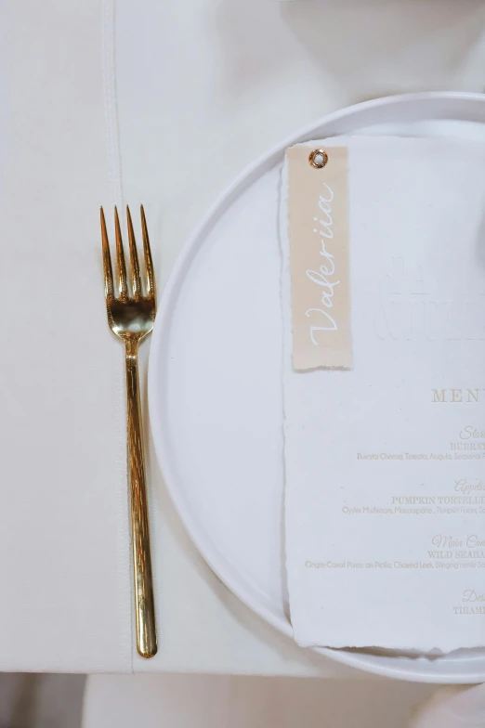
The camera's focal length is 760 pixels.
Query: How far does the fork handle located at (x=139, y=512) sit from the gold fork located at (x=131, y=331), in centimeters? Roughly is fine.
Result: 8
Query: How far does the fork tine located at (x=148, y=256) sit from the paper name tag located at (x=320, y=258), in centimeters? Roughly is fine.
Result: 8
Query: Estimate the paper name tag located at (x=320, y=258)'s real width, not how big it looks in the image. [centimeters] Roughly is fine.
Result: 3
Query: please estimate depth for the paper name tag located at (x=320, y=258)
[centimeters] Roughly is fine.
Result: 35
